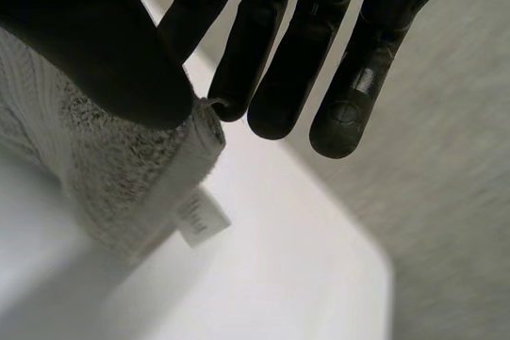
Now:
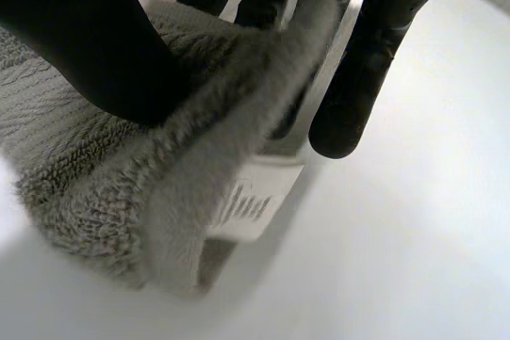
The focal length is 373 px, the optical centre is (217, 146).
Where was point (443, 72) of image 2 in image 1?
[235, 254]
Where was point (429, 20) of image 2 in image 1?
[249, 196]
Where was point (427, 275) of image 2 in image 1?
out of view
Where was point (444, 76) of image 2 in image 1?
[234, 258]
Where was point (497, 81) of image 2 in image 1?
[280, 258]
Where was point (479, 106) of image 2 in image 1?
[251, 287]
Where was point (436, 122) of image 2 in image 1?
[206, 307]
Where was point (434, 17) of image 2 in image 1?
[255, 193]
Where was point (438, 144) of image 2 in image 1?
[198, 329]
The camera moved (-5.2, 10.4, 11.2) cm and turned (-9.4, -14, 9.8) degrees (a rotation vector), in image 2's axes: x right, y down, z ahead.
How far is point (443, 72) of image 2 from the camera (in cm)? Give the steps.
Same point in image 1: (235, 254)
Lens distortion: small
Corrected for the turn = (235, 254) rotated by (9.4, 14, -9.8) degrees = (340, 181)
Parallax in y = 181 - 72 = 109 px
Pixels from centre = 181 - 146 = 35 px
Depth = (focal length * move down - pixels from centre * move ahead) / parallax = (373 * 10.4 - 35 * 11.2) / 109 = (3879.2 - 392) / 109 = 3487.2 / 109 = 32.0 cm
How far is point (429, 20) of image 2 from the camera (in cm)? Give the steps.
Same point in image 1: (249, 196)
Lens distortion: small
Corrected for the turn = (249, 196) rotated by (9.4, 14, -9.8) degrees = (347, 121)
Parallax in y = 121 - 20 = 101 px
Pixels from centre = 121 - 146 = -25 px
Depth = (focal length * move down - pixels from centre * move ahead) / parallax = (373 * 10.4 - (-25) * 11.2) / 101 = (3879.2 - (-280)) / 101 = 4159.2 / 101 = 41.2 cm
